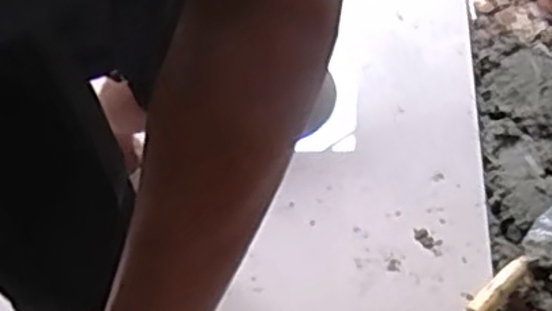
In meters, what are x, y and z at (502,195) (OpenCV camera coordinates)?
(0.371, 0.066, 1.257)

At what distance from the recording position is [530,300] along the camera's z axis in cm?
116.7

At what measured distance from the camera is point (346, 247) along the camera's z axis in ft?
3.959

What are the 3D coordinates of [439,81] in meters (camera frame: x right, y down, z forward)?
(0.296, -0.135, 1.396)

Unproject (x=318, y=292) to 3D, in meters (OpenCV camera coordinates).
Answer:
(0.064, 0.205, 1.170)

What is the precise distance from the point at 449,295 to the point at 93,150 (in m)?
0.684

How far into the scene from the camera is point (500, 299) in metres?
1.141

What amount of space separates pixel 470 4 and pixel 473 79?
191 millimetres

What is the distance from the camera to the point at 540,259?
1183 millimetres

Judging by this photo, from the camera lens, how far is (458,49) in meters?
1.449

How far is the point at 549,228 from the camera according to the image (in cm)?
121.0

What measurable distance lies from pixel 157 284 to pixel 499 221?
0.978 metres

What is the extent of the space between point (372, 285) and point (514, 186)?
296 mm

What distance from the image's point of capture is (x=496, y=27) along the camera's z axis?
148.6 centimetres

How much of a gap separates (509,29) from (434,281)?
583 mm

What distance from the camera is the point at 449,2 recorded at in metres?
1.518

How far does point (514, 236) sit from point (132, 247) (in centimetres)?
96.4

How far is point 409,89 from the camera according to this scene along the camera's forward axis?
137.8 centimetres
